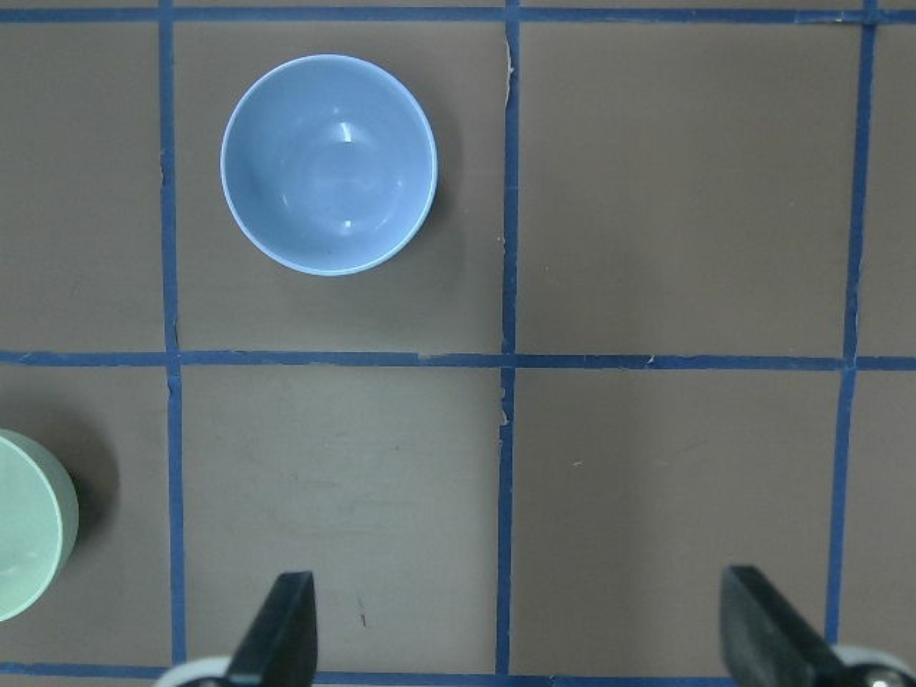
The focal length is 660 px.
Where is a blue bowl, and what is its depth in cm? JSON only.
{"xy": [328, 162], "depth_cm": 45.6}
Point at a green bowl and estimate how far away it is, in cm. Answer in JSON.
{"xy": [22, 521], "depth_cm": 47.9}
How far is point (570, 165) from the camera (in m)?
0.463
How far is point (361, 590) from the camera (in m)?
0.489
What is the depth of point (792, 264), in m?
0.465
